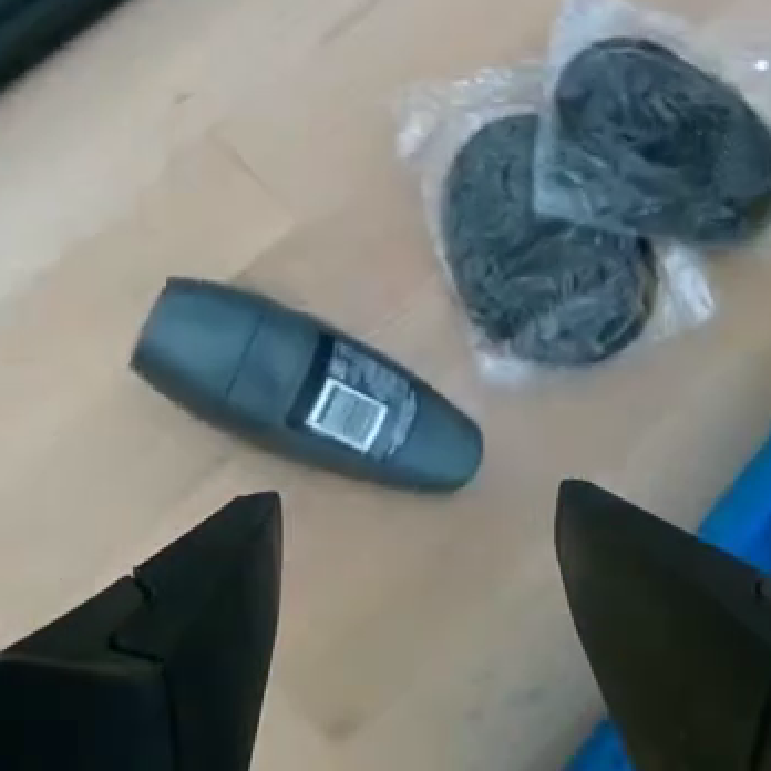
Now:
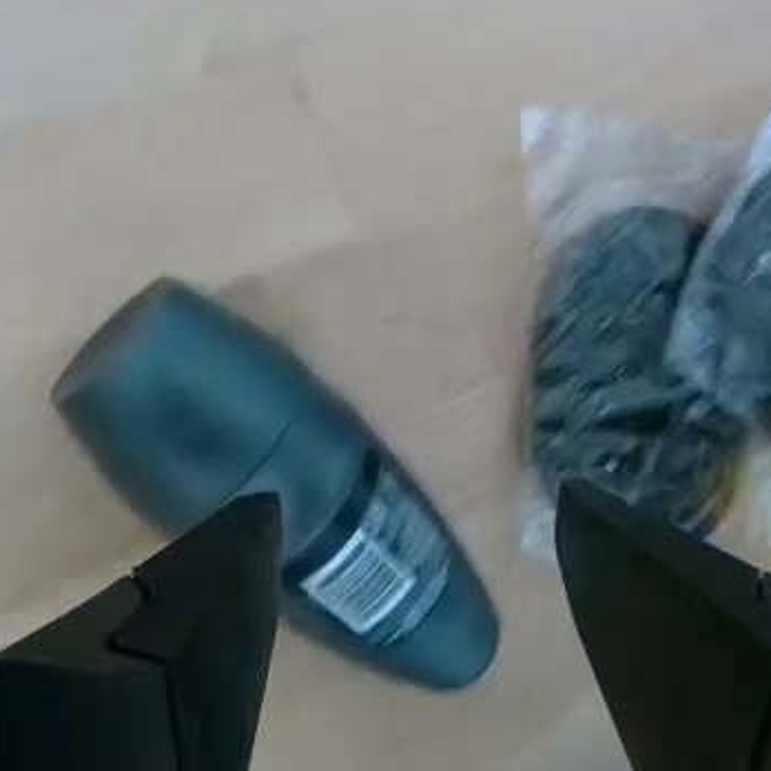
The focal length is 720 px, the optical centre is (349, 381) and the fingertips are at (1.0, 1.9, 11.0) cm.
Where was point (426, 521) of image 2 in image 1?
[385, 368]
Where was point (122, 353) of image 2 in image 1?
[157, 322]
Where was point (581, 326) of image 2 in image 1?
[473, 218]
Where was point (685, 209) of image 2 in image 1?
[525, 110]
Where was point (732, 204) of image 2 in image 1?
[549, 93]
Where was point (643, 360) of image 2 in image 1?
[527, 221]
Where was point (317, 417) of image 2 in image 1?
[275, 320]
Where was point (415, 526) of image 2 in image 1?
[376, 371]
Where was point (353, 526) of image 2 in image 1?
[323, 377]
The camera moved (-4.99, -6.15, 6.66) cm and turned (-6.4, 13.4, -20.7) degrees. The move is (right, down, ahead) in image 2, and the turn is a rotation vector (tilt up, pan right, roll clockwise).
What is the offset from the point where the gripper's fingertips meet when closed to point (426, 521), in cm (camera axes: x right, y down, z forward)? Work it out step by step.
Match in image 1: (385, 368)
Lens distortion: small
With the camera's turn undone = (385, 368) rotated by (6.4, -13.4, 20.7) degrees = (235, 271)
Shift in y = 271 − 521 = -250 px
Pixels from centre = 271 − 381 = -110 px
Depth = (focal length × move down − pixels from centre × move ahead) / shift = (720 × (-6.15) − (-110) × 6.66) / (-250) = (-4428 − (-732.6)) / (-250) = -3695.4 / (-250) = 14.8 cm
Right of the camera = (x − centre x) × depth / focal length = (426 − 349) × 14.8 / 720 = 1.6 cm
Down from the camera = (y − centre y) × depth / focal length = (521 − 381) × 14.8 / 720 = 2.9 cm
From the fingertips = (right, down, depth) − fingertips = (1.6, 2.9, 14.8) − (1.0, 1.9, 11.0) = (0.6, 1.0, 3.8) cm
Between the fingers? no
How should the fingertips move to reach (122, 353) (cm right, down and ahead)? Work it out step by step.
Match in image 1: (157, 322)
Lens distortion: small
With the camera's turn undone = (157, 322) rotated by (6.4, -13.4, 20.7) degrees = (12, 127)
Shift in y = 127 − 353 = -226 px
Pixels from centre = 127 − 381 = -254 px
Depth = (focal length × move down − pixels from centre × move ahead) / shift = (720 × (-6.15) − (-254) × 6.66) / (-226) = (-4428 − (-1691.64)) / (-226) = -2736.36 / (-226) = 12.1 cm
Right of the camera = (x − centre x) × depth / focal length = (122 − 349) × 12.1 / 720 = -3.8 cm
Down from the camera = (y − centre y) × depth / focal length = (353 − 381) × 12.1 / 720 = -0.5 cm
From the fingertips = (right, down, depth) − fingertips = (-3.8, -0.5, 12.1) − (1.0, 1.9, 11.0) = (-4.8, -2.4, 1.1) cm
Between the fingers? no
